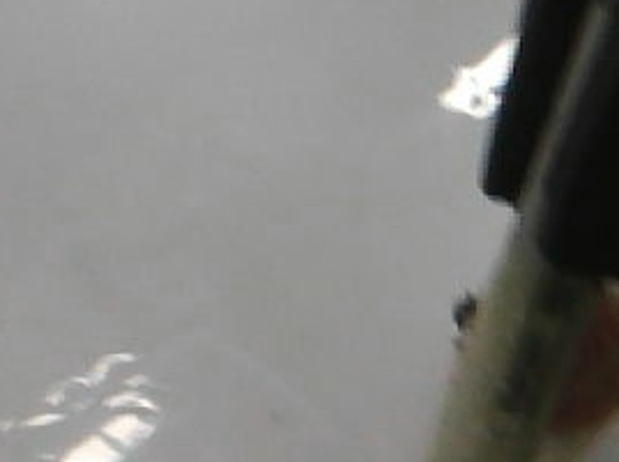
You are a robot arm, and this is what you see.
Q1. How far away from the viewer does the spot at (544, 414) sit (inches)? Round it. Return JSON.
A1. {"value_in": 6}

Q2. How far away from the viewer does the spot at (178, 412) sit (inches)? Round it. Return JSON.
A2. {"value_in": 10}

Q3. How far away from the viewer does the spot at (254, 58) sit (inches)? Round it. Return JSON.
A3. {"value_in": 11}

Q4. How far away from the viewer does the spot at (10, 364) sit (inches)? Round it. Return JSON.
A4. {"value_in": 10}

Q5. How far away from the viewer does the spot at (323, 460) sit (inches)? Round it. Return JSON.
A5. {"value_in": 10}

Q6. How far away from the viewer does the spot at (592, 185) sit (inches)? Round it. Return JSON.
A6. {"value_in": 5}

